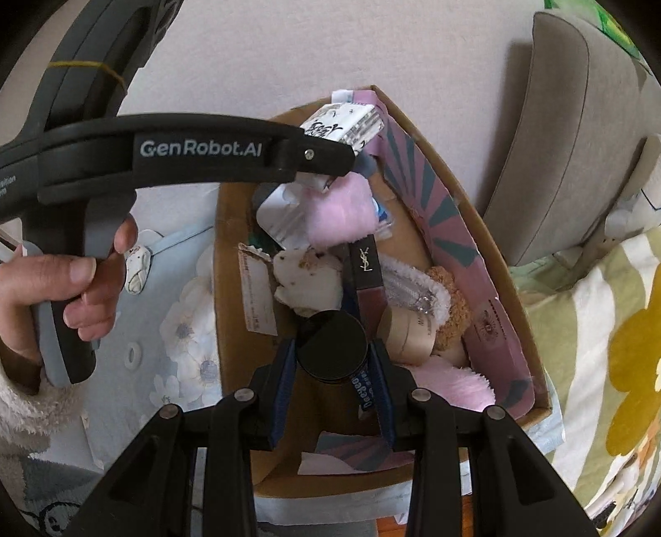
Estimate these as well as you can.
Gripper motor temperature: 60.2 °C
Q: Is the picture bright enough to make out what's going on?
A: Yes, the scene is evenly lit and clear enough to see most of the objects.
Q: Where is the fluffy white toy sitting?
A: It is inside the open cardboard box, among other small items.
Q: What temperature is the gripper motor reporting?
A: The gripper motor is reporting 60.2 °C.
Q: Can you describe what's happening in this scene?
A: A person's hand is holding a black gripper device over an open cardboard box filled with small items such as plush toys, fluffy pink things and cosmetics. Around the box are pale fabric surfaces, a light blue floral cloth and a striped cloth with a large yellow flower.
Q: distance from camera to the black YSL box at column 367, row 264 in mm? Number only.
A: 170
